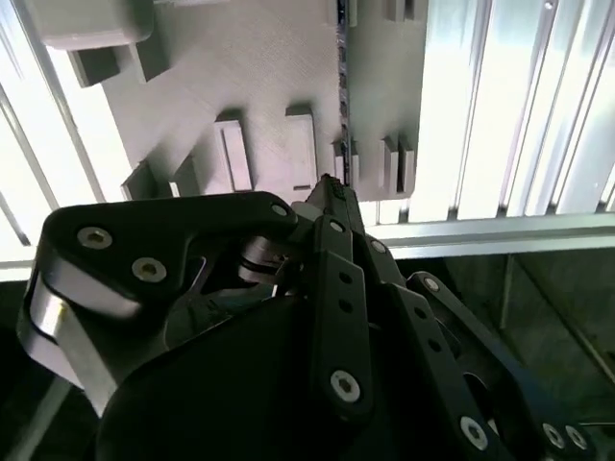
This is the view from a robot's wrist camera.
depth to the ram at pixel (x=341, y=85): 0.24 metres
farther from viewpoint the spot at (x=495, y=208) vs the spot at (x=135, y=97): The spot at (x=495, y=208)
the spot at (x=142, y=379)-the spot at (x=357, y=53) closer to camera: The spot at (x=142, y=379)
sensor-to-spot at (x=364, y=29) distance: 0.23 metres
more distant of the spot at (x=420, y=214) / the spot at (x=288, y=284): The spot at (x=420, y=214)
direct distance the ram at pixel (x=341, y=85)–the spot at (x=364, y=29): 0.03 metres
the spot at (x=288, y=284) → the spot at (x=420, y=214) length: 0.22 metres
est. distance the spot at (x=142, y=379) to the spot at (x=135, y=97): 0.24 metres
